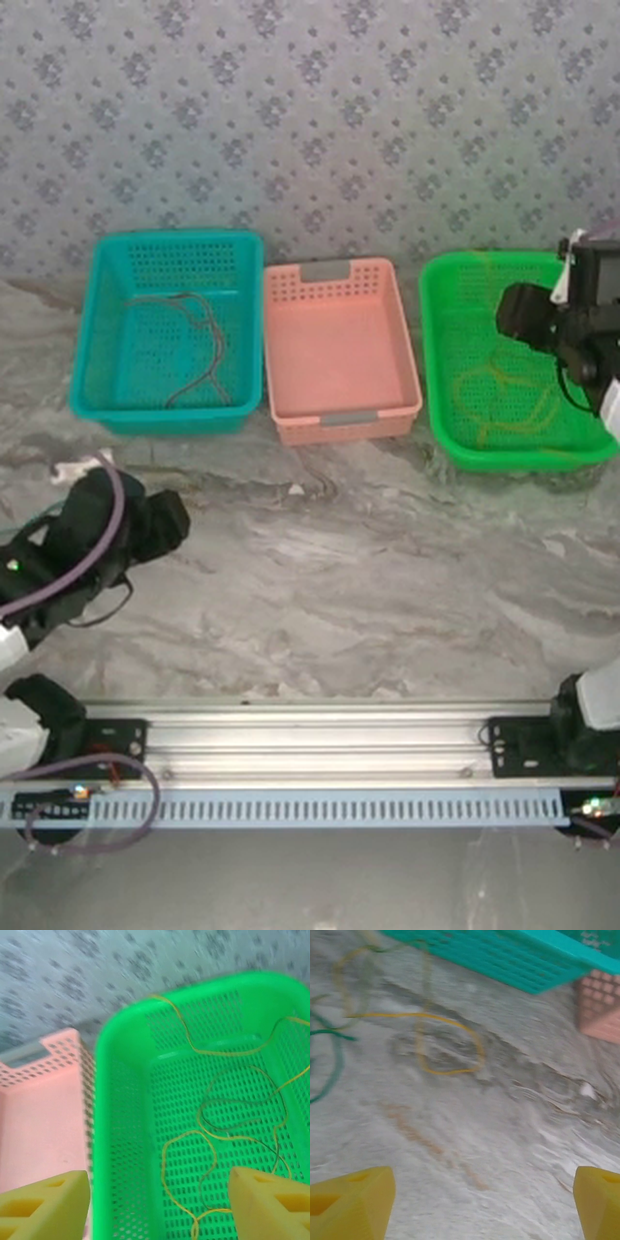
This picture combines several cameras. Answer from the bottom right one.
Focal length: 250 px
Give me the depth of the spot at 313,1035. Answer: around 21.7 cm
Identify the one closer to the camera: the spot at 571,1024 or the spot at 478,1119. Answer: the spot at 478,1119
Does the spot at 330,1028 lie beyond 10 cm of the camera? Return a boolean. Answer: true
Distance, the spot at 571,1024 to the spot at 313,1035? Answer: around 27.5 cm
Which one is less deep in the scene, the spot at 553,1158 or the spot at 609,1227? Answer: the spot at 609,1227
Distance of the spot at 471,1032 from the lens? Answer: around 26.2 cm
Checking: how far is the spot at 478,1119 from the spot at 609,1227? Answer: around 17.8 cm
